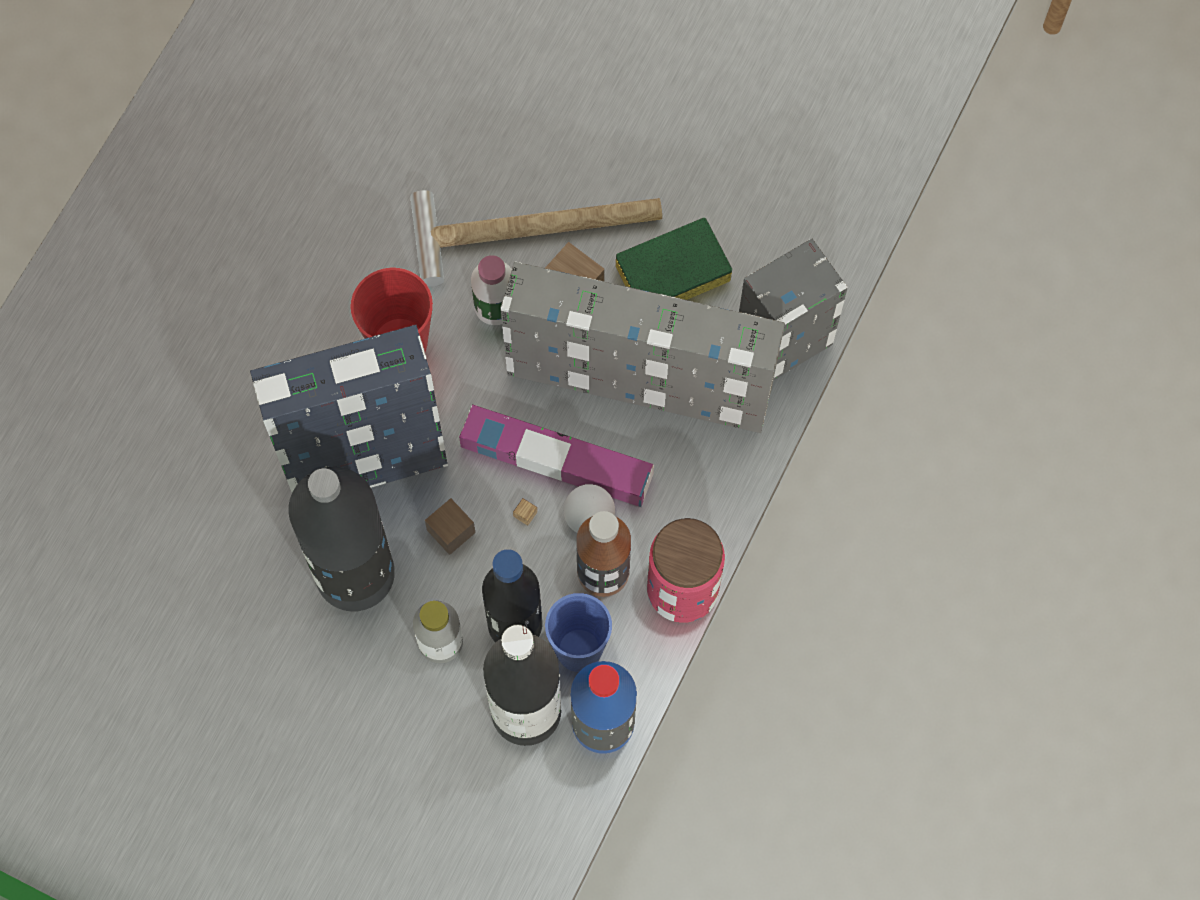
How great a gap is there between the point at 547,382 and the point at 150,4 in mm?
1279

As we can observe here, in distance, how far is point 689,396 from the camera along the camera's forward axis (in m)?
2.51

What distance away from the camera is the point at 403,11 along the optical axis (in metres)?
2.75

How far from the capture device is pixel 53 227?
265.0 centimetres

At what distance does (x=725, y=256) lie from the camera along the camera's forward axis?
2.60 meters

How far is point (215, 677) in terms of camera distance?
2.47 meters

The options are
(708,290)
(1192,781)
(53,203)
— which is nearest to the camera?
(708,290)

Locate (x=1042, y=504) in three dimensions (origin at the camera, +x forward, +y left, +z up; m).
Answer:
(3.244, -0.630, -0.078)

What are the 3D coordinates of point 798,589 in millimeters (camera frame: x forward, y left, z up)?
(3201, -279, -196)

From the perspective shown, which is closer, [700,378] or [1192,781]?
[700,378]

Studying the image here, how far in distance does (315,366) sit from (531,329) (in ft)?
0.87

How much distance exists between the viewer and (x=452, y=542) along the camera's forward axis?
2489mm

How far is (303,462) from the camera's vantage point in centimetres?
240.9

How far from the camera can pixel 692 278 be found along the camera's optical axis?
259.6 cm

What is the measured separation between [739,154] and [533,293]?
0.40 m

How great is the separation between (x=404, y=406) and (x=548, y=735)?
1.285 ft

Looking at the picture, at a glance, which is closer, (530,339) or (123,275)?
(530,339)
